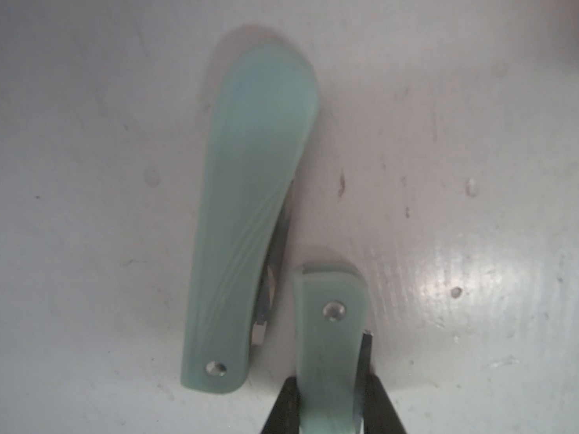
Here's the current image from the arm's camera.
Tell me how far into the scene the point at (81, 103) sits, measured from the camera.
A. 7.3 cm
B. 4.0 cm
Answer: A. 7.3 cm
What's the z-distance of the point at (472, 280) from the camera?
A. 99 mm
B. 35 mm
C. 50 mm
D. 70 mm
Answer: D. 70 mm
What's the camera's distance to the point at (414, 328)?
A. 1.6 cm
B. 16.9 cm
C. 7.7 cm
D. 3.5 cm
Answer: C. 7.7 cm
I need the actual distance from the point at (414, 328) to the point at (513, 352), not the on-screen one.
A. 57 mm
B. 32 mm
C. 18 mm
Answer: B. 32 mm
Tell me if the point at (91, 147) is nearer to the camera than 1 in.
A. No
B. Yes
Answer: A. No
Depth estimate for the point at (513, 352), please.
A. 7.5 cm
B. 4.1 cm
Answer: A. 7.5 cm
